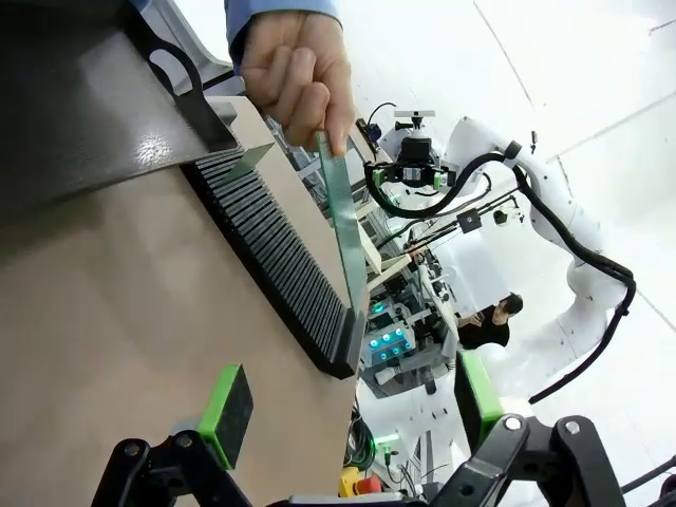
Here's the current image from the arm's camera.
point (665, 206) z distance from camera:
3649 mm.
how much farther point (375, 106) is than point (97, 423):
3387 mm.
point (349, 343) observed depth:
633 mm.
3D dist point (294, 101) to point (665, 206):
5522 mm.
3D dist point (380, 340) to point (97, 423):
2883 mm.
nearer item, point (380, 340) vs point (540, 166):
Point (540, 166).
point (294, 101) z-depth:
274 mm.
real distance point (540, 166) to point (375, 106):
3208 mm.
